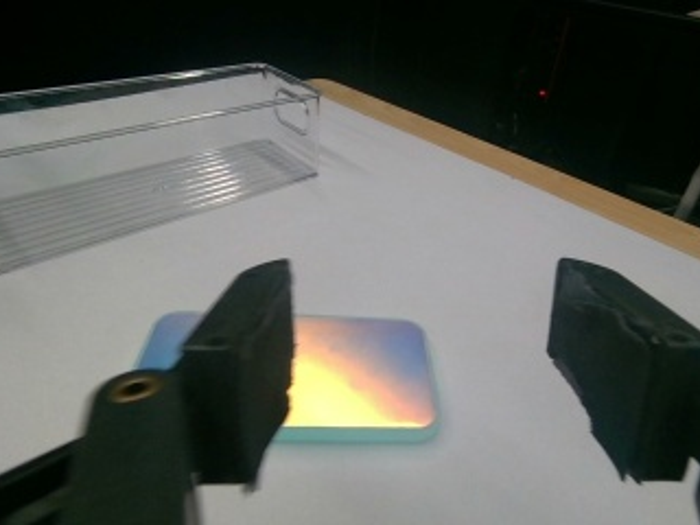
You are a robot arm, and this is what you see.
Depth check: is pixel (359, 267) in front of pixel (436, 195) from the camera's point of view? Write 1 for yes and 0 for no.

1

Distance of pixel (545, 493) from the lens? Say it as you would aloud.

twenty centimetres

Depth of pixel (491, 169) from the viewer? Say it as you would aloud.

forty-five centimetres

